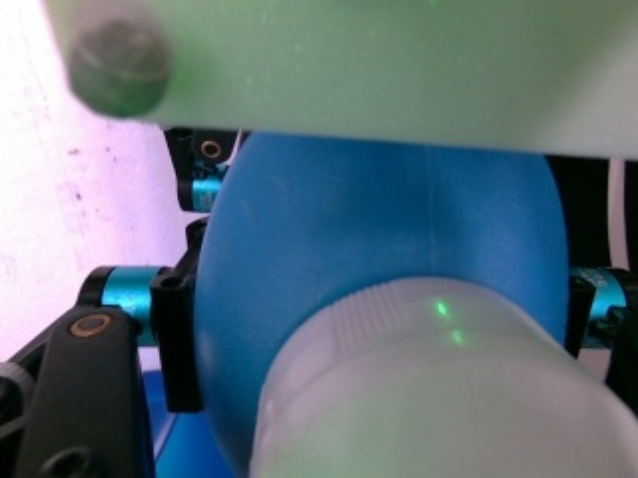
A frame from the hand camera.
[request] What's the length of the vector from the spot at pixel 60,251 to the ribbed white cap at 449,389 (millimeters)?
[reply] about 338 millimeters
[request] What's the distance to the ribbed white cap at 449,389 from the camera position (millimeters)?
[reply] about 55 millimeters
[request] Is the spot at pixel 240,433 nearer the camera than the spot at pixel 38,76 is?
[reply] yep
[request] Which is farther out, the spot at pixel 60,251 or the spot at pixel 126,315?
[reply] the spot at pixel 60,251
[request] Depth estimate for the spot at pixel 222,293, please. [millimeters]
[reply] about 85 millimeters
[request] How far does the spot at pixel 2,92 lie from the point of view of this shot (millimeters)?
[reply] about 287 millimeters
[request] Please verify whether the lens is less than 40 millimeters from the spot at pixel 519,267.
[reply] nope
